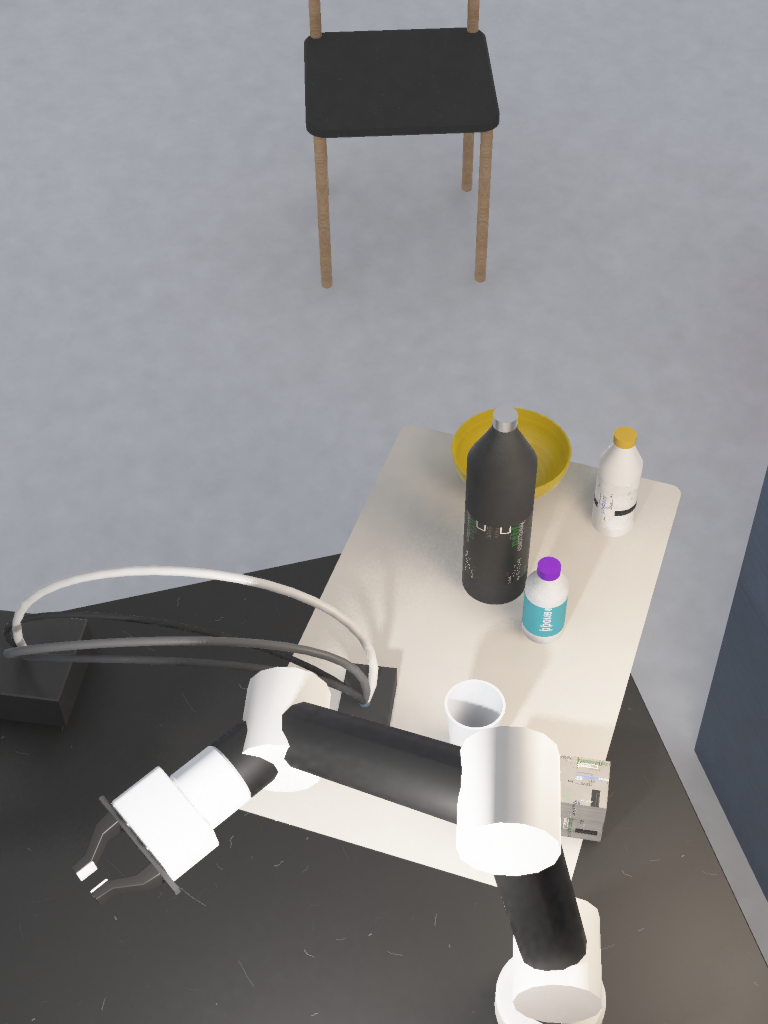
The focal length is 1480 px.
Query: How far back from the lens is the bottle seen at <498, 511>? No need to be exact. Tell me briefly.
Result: About 1.9 m from the camera.
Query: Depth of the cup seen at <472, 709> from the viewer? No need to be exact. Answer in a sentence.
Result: That's 1.8 m.
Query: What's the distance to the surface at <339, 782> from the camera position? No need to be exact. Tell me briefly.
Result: 1.5 m, roughly.
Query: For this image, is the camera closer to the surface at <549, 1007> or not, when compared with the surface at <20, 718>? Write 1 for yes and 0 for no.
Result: 1
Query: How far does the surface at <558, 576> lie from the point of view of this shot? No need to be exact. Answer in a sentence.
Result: It's roughly 1.9 m from the lens.
